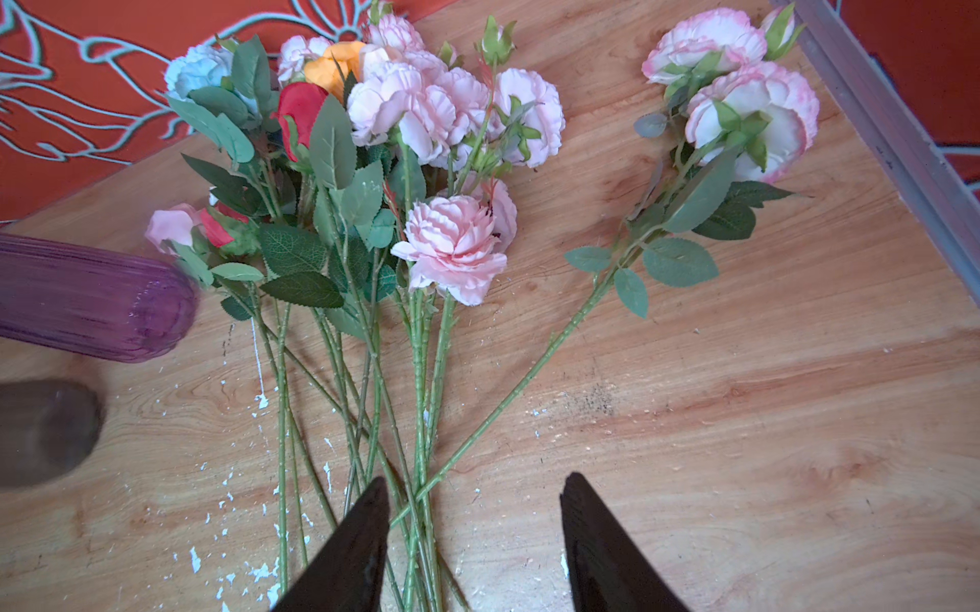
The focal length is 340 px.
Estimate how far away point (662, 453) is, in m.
0.239
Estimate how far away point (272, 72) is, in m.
0.333
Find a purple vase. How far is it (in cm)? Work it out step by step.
Pixel: (97, 302)
Opposite edges: (82, 353), (101, 250)
Apparent size = √((101 - 82)² + (353 - 250)²) = 105 px
Real size ≈ 9.5 cm
Depth = focal length · real size / apparent size = 340 · 9.5 / 105 = 30.8 cm
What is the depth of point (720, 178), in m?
0.201
